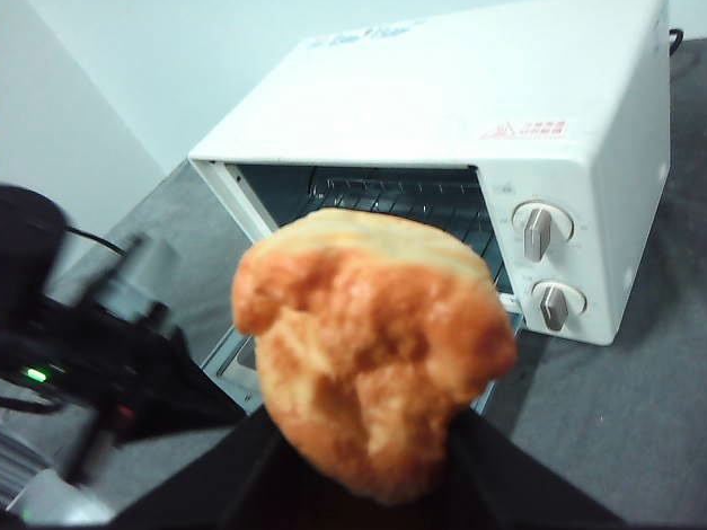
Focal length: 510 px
Input: How much distance separates the camera from the point at (550, 38)?
Output: 356 millimetres.
Input: The point at (270, 283) is less than 200 millimetres from camera, true?
Output: Yes.
Input: Out of the point at (231, 97) and the point at (56, 492), which is closer in?
Output: The point at (56, 492).
Input: When you look at this picture and think about how far things are from the camera, which would you say is nearer, the point at (159, 161) or the point at (696, 406)?
Output: The point at (696, 406).
Input: What distance is the point at (213, 171) from the camera at?
Output: 487 millimetres.
Input: Give me the direct distance from the point at (270, 283) to the point at (231, 97).
Output: 1190 millimetres.
